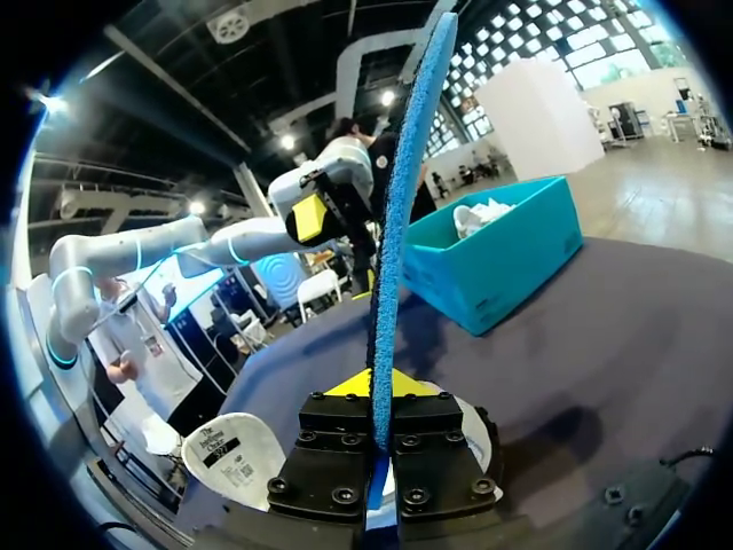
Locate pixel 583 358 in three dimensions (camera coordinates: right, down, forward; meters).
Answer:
(0.214, 0.081, 0.181)

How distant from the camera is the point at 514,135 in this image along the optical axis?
4.283 meters

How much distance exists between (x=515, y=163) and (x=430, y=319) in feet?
19.995

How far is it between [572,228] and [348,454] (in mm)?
466

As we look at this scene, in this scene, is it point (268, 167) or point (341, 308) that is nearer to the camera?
point (341, 308)

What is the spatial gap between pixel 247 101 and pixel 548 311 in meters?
6.566

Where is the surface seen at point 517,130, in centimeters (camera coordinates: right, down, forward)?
(311.0, -351.1, 412.4)

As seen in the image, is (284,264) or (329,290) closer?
(329,290)

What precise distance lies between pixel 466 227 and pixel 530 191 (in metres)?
0.171

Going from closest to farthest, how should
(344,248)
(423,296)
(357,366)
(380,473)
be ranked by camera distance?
(380,473) < (357,366) < (423,296) < (344,248)

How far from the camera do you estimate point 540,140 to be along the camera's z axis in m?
3.805

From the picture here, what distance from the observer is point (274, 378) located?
0.544m

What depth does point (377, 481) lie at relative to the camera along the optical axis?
7.6 centimetres

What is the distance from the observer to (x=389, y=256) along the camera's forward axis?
69 millimetres

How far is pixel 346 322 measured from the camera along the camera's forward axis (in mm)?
645

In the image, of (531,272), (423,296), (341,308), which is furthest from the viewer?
(341,308)

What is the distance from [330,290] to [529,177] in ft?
17.899

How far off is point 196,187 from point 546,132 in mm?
9034

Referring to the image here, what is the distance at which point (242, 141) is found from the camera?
481.1 cm

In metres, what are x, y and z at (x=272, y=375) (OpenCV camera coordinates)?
(-0.300, 0.253, 0.570)

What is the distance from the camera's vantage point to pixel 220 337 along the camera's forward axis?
2.873 meters

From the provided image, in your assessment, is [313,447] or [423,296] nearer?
[313,447]

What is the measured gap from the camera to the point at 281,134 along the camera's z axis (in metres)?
5.456
